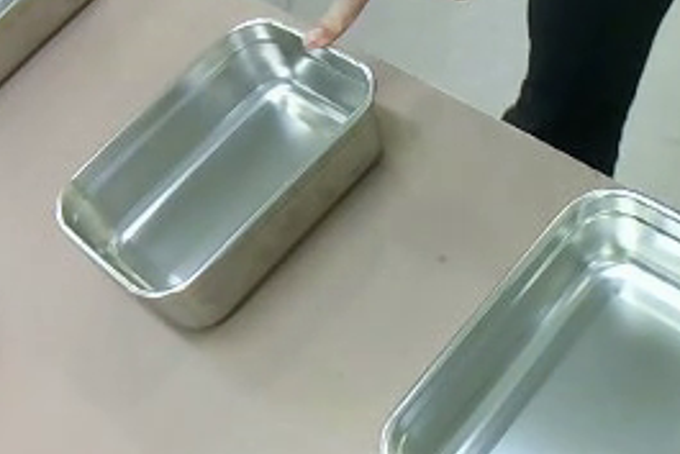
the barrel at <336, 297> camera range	Barrel not visible.
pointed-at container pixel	<216, 170>
